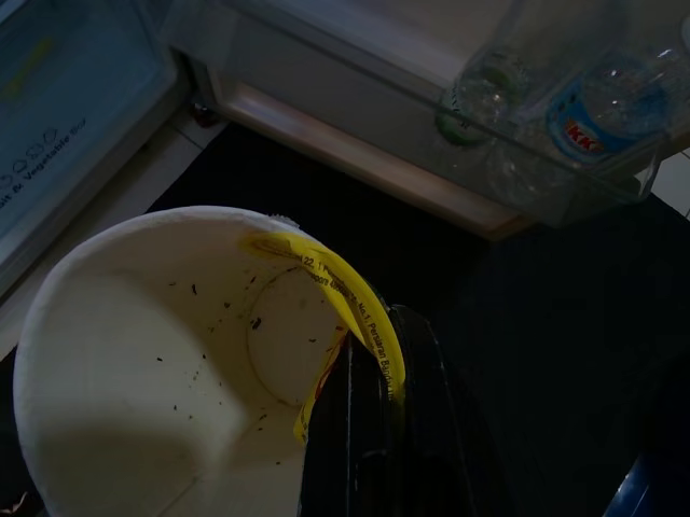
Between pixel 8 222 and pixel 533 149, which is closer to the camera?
pixel 533 149

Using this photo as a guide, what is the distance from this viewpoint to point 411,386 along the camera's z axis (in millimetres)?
70

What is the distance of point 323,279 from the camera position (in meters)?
0.073

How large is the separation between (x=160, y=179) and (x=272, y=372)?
61.8 cm

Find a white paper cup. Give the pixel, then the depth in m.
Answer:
(163, 357), 0.124 m

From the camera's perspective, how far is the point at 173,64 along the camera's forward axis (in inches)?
24.38

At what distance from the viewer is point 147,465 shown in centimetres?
11.0

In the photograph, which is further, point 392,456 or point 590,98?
point 590,98

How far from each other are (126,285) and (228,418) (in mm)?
62

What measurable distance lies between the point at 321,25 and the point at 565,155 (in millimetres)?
252

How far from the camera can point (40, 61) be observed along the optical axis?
466 millimetres

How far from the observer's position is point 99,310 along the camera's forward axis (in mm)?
97

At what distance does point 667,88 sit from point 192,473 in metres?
0.294

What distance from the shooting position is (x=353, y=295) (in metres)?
0.073

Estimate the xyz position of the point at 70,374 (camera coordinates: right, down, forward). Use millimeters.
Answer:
(-59, 26, 94)

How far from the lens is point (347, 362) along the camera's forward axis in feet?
0.243

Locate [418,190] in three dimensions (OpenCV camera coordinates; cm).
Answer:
(10.8, -9.5, 63.7)

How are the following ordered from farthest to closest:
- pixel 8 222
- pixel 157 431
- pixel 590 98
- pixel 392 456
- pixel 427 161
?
pixel 8 222
pixel 427 161
pixel 590 98
pixel 157 431
pixel 392 456
